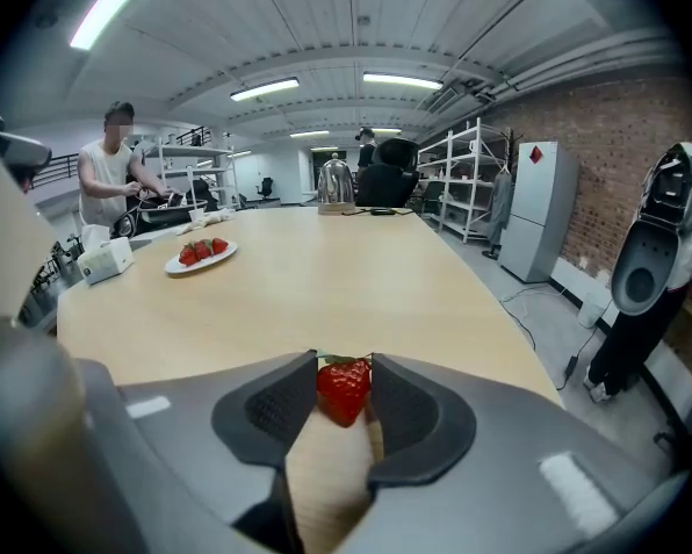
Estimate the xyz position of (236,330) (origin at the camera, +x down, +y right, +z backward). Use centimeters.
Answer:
(5.1, -10.3, -14.7)

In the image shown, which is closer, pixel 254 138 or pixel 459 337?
pixel 459 337

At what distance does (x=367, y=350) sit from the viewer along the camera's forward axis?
0.132 m

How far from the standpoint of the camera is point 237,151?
174.71 inches

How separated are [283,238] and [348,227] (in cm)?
18.2

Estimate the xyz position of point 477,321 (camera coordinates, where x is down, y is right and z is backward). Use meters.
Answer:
(0.046, 0.132, -0.150)

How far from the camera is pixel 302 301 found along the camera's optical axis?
0.189 meters

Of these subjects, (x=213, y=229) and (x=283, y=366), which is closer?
(x=283, y=366)

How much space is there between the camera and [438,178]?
328.8cm

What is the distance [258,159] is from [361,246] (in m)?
6.317

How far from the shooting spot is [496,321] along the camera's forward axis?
146 millimetres

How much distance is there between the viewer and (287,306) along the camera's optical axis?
18.2 centimetres

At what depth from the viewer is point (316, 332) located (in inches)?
5.88

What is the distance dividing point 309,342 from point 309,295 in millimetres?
68

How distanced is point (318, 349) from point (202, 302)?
0.163 meters

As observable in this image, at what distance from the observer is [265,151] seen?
448.7 centimetres

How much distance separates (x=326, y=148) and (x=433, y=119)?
3.101m

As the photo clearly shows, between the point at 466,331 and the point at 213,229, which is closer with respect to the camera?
the point at 466,331

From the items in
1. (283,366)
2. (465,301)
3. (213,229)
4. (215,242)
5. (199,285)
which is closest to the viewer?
(283,366)

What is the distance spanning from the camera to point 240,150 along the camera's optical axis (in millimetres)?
4445

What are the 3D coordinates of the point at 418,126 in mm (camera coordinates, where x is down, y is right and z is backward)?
(-4375, 2126, -3880)

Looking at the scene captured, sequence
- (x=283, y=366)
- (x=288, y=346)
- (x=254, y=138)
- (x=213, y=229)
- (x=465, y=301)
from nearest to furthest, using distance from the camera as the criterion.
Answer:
(x=283, y=366)
(x=288, y=346)
(x=465, y=301)
(x=213, y=229)
(x=254, y=138)

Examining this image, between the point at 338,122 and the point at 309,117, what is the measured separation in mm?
905
